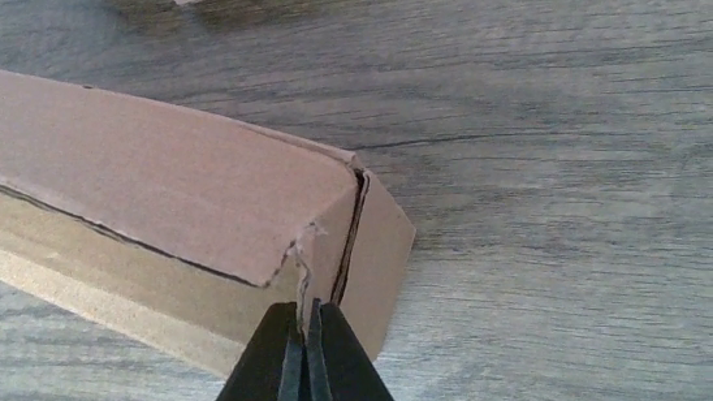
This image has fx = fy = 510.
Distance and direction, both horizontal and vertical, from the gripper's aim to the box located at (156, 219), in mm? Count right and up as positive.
[-27, +21]
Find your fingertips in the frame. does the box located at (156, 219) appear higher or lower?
higher
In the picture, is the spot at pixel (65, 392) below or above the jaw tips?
below
